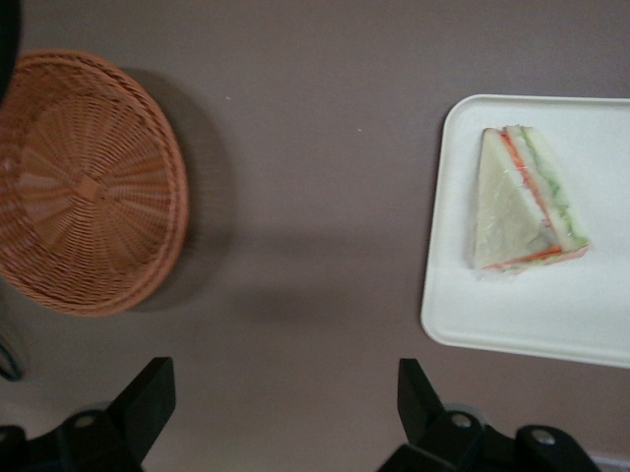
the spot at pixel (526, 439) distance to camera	4 in
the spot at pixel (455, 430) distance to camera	4 in
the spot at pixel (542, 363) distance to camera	16 in
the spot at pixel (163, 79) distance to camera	17 in
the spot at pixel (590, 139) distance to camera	15 in
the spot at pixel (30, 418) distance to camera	22 in
